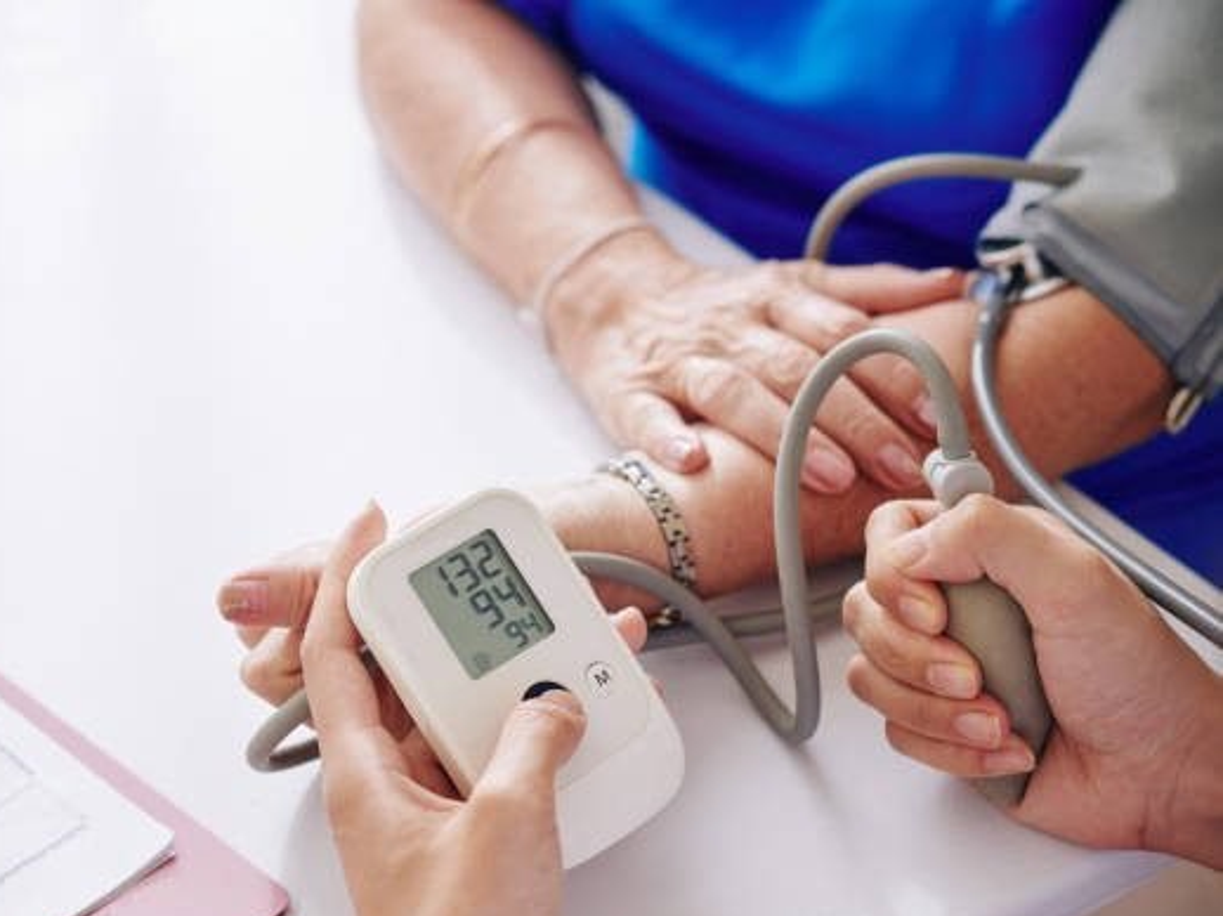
### Work out which of pixel (1006, 357) and the blood pressure monitor is closer to the camera. Answer in a sentence.
That would be the blood pressure monitor.

### I'd like the distance from the camera to the silver bracelet near (664, 522). Answer in a sentence.
I'd estimate 31.4 inches.

### Say which is more distant from the camera: pixel (242, 289) or pixel (1191, 220). Answer in a sentence.
Pixel (242, 289) is more distant.

### Compute the depth of pixel (1167, 175) in camera coordinates. Tell me briefly.
Roughly 31.9 inches.

### How far would I have to move to get from the blood pressure monitor near (513, 645) to pixel (1167, 175) in a straight line? Tell me briefly.
Estimated: 12.2 inches.

### distance from pixel (1191, 220) to the silver bracelet near (664, 522)? Answer in a sentence.
I'd say 8.7 inches.

